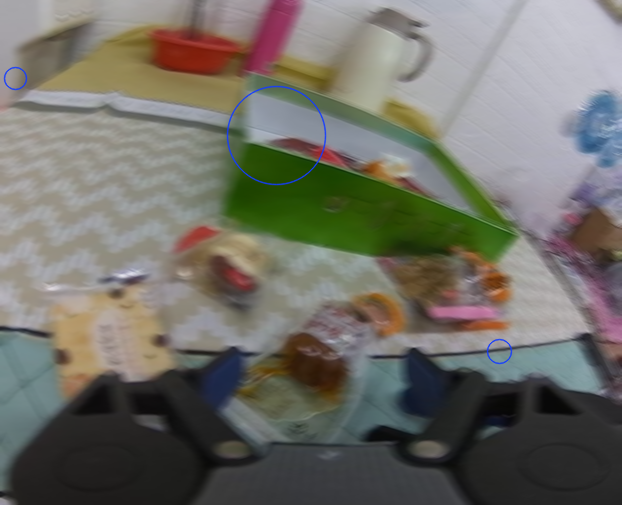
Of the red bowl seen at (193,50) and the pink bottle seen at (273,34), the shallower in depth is the red bowl.
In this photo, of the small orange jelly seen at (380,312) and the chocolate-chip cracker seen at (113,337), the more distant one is the small orange jelly.
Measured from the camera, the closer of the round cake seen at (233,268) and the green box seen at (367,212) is the round cake.
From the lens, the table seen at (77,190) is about eight inches away.
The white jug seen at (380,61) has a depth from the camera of twenty-three inches.
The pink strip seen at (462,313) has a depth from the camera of nine inches.
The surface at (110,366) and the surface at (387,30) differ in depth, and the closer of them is the surface at (110,366).
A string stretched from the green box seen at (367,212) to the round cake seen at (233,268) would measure five inches.
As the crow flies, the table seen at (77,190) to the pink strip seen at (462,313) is twelve inches.
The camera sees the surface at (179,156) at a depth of eleven inches.
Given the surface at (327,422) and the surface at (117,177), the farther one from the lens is the surface at (117,177).
